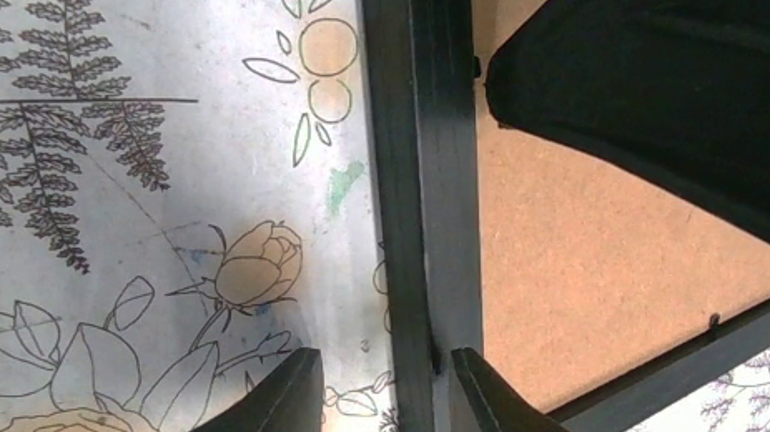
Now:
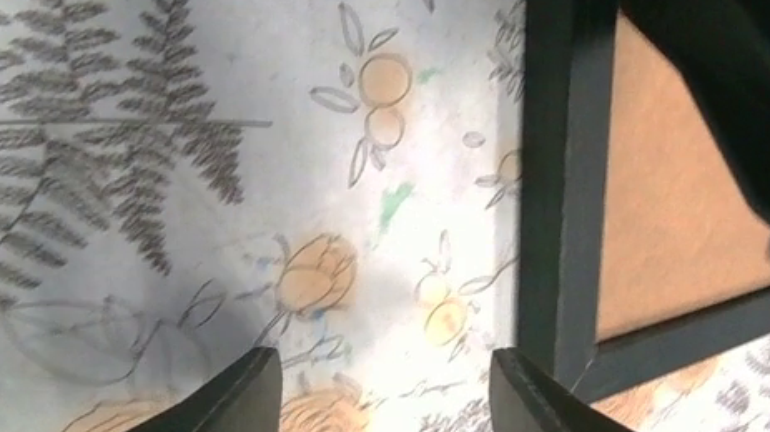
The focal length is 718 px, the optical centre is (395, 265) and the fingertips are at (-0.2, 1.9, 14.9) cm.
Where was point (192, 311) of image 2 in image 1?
[117, 311]
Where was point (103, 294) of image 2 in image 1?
[12, 298]
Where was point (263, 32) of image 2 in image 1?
out of view
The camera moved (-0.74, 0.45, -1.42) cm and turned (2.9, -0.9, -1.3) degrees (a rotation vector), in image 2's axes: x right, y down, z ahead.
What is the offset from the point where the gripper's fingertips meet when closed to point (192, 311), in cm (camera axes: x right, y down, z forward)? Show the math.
Same point in image 1: (117, 311)
Lens distortion: small
Corrected for the turn = (117, 311) rotated by (-2.9, 0.9, 1.3) degrees = (127, 341)
Disparity in x = 127 − 192 = -65 px
Pixels from centre = 127 − 395 = -268 px
Depth = (focal length × move right − pixels from centre × move ahead) / disparity = (718 × (-0.74) − (-268) × (-1.42)) / (-65) = (-531.32 − 380.56) / (-65) = -911.88 / (-65) = 14.0 cm
Right of the camera = (x − centre x) × depth / focal length = (192 − 395) × 14.0 / 718 = -4.0 cm
Down from the camera = (y − centre y) × depth / focal length = (311 − 265) × 14.0 / 718 = 0.9 cm
Offset = (right, down, depth) − fingertips = (-4.0, 0.9, 14.0) − (-0.2, 1.9, 14.9) = (-3.8, -1.0, -0.9) cm
If I closed now, would that point be between the fingertips? maybe
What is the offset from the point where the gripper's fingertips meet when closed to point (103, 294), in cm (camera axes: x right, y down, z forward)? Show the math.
Same point in image 1: (12, 298)
Lens distortion: small
Corrected for the turn = (12, 298) rotated by (-2.9, 0.9, 1.3) degrees = (24, 326)
Disparity in x = 24 − 103 = -79 px
Pixels from centre = 24 − 395 = -371 px
Depth = (focal length × move right − pixels from centre × move ahead) / disparity = (718 × (-0.74) − (-371) × (-1.42)) / (-79) = (-531.32 − 526.82) / (-79) = -1058.14 / (-79) = 13.4 cm
Right of the camera = (x − centre x) × depth / focal length = (103 − 395) × 13.4 / 718 = -5.4 cm
Down from the camera = (y − centre y) × depth / focal length = (294 − 265) × 13.4 / 718 = 0.5 cm
Offset = (right, down, depth) − fingertips = (-5.4, 0.5, 13.4) − (-0.2, 1.9, 14.9) = (-5.2, -1.4, -1.5) cm
If I closed now, would that point be between the fingertips? no
